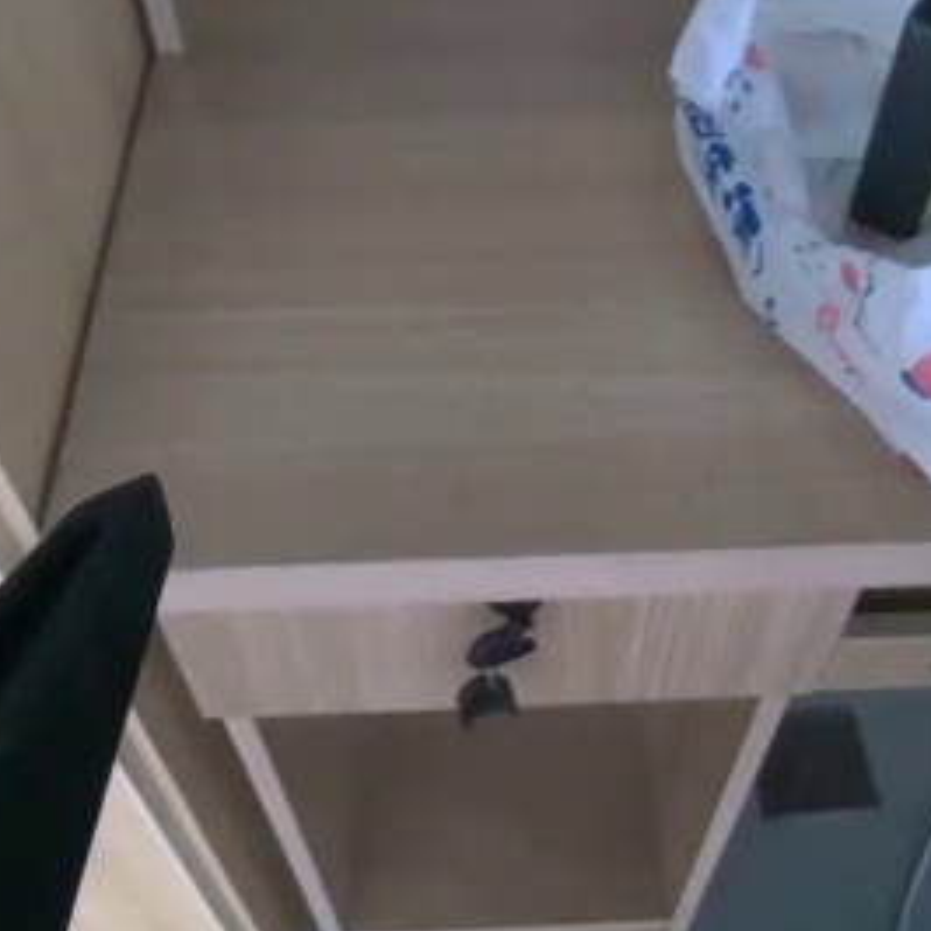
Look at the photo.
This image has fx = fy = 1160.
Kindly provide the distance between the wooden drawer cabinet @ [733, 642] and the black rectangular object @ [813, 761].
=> 26.3 inches
